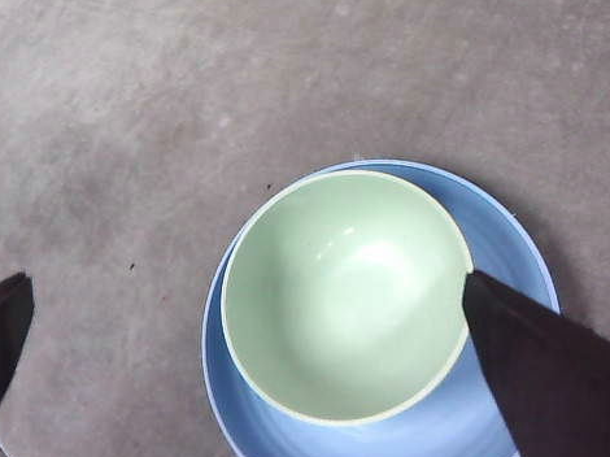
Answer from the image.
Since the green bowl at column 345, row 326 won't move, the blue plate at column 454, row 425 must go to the left in the image to meet it.
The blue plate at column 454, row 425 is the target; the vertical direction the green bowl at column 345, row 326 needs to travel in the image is down.
